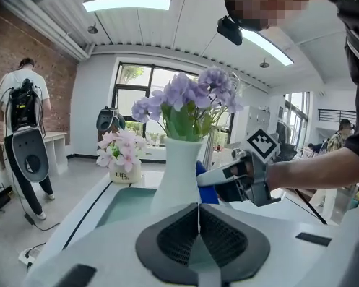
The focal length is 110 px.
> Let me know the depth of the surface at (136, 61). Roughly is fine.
Roughly 8 feet.
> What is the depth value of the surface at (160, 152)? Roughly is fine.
Roughly 9 feet.
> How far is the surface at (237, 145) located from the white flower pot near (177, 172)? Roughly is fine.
Roughly 9 feet.
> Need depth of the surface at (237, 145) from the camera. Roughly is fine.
Roughly 8 feet.
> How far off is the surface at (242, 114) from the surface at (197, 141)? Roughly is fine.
Roughly 11 feet.
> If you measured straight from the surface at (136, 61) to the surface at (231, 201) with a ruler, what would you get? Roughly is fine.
Roughly 12 feet.
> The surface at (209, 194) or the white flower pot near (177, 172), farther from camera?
The surface at (209, 194).
